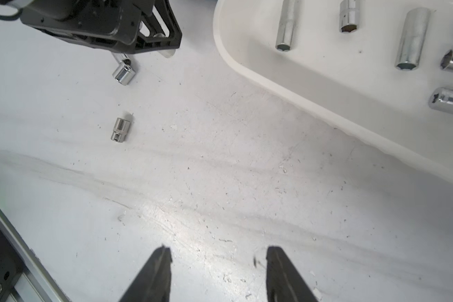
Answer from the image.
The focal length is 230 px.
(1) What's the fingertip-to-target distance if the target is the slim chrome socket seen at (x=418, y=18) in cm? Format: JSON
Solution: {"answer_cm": 25.3}
